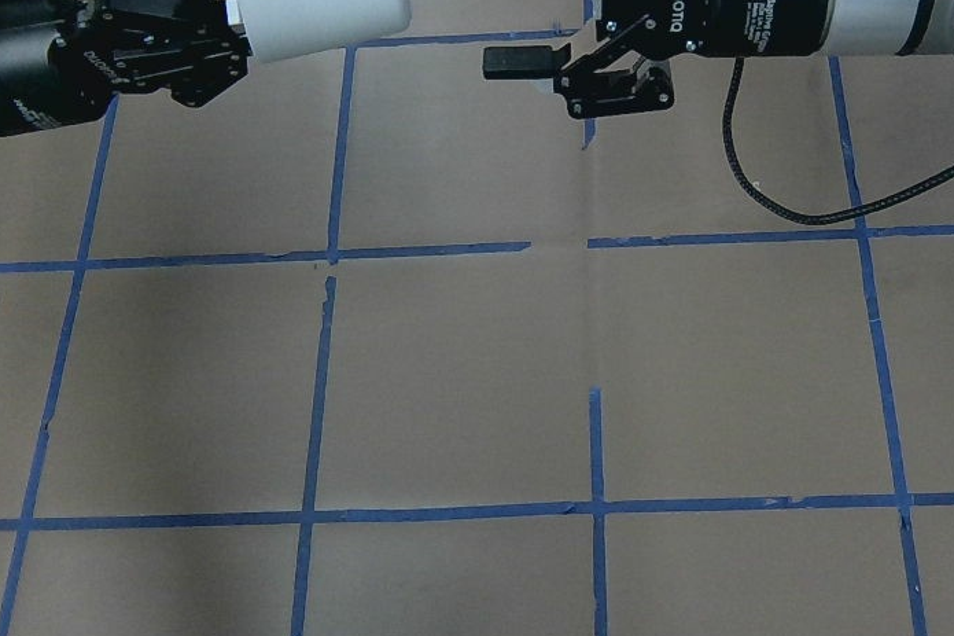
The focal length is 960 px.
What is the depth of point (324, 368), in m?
0.848
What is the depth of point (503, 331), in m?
0.854
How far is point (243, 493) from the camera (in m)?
0.802
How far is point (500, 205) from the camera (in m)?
0.906
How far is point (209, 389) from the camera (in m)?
0.843
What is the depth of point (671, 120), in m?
0.938
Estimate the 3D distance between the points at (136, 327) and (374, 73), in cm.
33.4
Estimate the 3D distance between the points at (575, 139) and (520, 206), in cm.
8.9
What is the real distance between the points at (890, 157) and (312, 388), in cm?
57.1
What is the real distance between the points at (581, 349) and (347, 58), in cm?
40.0
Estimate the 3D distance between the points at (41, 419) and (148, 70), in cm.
43.7
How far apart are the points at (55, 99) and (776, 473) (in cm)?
58.7
